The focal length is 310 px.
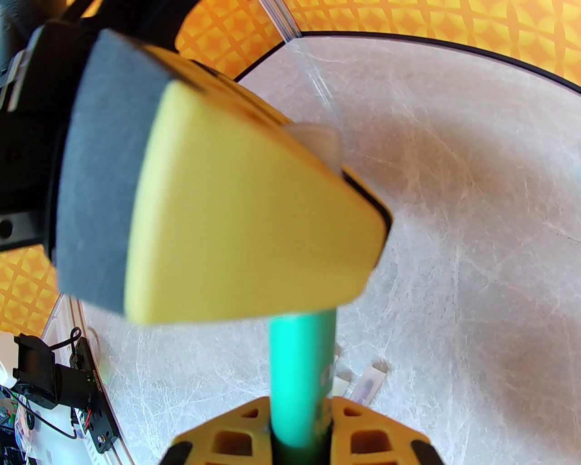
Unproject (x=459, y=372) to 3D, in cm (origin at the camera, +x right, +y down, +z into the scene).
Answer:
(11.7, 8.6, 17.8)

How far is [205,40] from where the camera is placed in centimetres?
50.0

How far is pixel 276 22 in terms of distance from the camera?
0.553 meters

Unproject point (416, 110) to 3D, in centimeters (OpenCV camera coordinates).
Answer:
(14.2, -16.2, 30.5)

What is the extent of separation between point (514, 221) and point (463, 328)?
102 mm

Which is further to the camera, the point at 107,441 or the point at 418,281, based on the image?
the point at 107,441

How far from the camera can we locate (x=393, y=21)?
394 mm

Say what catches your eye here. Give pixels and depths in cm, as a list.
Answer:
- cap [318, 139]: 5.4 cm
- teal barrel [302, 363]: 6.4 cm

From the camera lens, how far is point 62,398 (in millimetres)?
275

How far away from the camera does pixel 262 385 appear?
0.241 m

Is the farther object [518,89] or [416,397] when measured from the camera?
[518,89]

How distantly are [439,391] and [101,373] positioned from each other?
421mm

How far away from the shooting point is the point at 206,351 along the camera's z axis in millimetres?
282

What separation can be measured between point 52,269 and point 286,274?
69.5 centimetres

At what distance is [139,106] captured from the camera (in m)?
0.028

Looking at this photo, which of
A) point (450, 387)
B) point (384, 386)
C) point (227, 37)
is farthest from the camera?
point (227, 37)

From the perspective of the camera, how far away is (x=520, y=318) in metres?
0.171

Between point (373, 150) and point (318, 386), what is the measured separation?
286 mm
